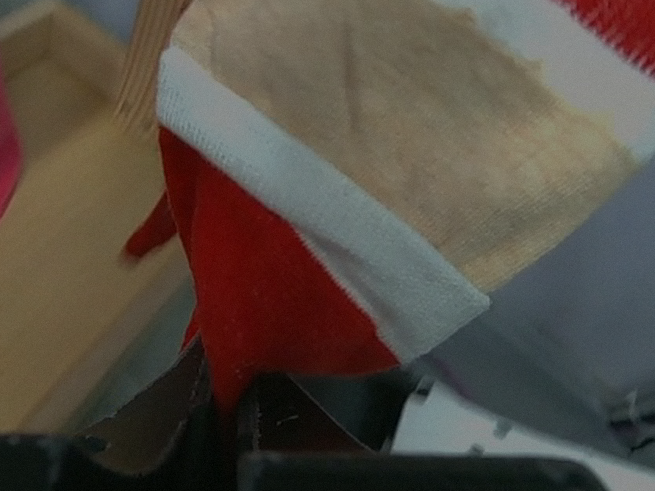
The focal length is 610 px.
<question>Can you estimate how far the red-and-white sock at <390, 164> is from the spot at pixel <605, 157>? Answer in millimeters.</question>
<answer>Straight line: 28mm.</answer>
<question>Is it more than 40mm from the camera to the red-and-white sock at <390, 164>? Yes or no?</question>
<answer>yes</answer>
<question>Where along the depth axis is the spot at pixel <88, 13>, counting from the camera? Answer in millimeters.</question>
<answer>Its depth is about 592mm.</answer>
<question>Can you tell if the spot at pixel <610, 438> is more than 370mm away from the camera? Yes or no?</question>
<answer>yes</answer>
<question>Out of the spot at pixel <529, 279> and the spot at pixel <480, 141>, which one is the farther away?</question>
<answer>The more distant is the spot at pixel <529, 279>.</answer>
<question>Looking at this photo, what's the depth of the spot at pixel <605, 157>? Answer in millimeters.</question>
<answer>82mm, roughly.</answer>
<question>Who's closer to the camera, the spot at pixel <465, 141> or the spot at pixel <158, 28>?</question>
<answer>That would be the spot at pixel <465, 141>.</answer>
